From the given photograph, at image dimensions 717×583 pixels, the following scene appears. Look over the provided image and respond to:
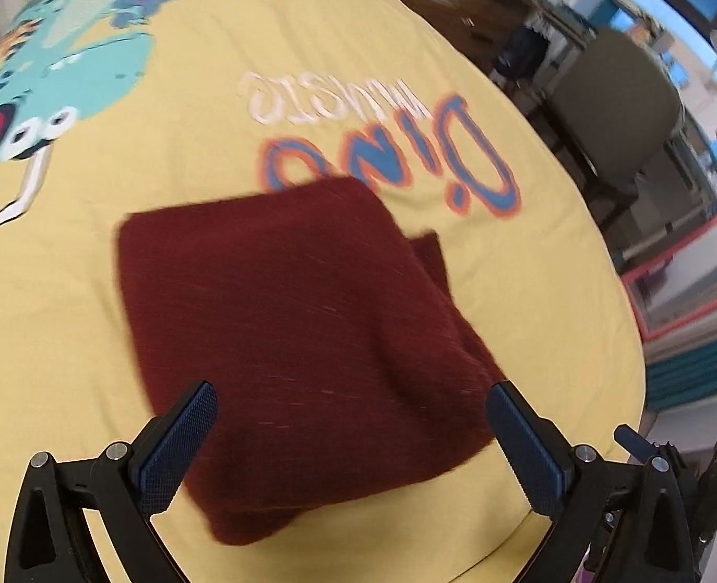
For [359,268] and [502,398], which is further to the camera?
[359,268]

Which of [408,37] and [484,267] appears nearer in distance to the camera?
[484,267]

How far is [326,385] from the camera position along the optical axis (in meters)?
0.175

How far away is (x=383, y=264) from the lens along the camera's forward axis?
20.7 centimetres

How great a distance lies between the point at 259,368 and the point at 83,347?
0.175 m

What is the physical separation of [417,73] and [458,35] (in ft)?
4.135

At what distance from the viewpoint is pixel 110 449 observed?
0.059m

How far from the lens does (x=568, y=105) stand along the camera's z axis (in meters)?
0.786

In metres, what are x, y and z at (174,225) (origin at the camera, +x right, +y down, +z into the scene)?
(-0.137, -0.049, 0.208)

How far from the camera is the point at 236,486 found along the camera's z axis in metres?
0.145

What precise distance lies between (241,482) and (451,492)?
0.191m

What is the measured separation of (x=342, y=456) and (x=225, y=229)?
0.550 feet

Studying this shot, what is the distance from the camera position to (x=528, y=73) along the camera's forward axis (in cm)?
121.9

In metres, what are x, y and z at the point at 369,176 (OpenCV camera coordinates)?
(0.012, -0.122, 0.326)

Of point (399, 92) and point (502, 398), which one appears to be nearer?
point (502, 398)

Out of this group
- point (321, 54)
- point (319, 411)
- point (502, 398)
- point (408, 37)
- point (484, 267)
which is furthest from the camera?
point (408, 37)

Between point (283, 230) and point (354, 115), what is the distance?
0.243m

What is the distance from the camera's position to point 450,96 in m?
0.458

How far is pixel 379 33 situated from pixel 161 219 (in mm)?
598

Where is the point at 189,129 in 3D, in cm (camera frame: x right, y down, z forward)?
(-18.8, -18.2, 29.1)

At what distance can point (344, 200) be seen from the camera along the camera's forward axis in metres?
0.232

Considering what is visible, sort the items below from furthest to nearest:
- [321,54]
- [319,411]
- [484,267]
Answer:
1. [321,54]
2. [484,267]
3. [319,411]

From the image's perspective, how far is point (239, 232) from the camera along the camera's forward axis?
8.14 inches
